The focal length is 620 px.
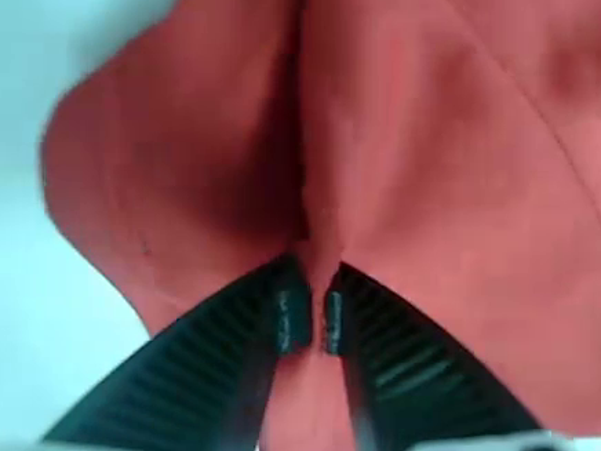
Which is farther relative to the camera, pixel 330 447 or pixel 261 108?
pixel 330 447

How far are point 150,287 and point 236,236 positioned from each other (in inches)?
0.93

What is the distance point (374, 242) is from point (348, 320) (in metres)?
0.033

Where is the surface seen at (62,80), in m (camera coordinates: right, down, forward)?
(-0.051, -0.031, 0.136)

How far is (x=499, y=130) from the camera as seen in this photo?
136 millimetres

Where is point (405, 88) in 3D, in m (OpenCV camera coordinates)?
(0.023, -0.029, 0.131)

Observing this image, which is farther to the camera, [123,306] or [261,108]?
[123,306]

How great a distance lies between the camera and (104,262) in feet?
0.483

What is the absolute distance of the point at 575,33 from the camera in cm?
12.9

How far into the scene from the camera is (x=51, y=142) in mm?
137

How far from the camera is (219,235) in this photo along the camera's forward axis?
0.145 m

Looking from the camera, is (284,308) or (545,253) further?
(545,253)

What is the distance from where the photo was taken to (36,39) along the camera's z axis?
13.3 centimetres

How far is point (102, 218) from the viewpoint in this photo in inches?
5.61

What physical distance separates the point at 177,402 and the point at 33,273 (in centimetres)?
7.7

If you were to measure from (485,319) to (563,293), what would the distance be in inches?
0.80

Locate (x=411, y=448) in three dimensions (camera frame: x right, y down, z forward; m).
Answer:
(0.015, 0.029, 0.083)

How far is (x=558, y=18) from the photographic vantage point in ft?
0.421

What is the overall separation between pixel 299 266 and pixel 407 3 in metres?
0.059

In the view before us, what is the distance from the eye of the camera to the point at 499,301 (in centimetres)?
15.3

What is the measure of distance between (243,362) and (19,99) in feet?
0.259
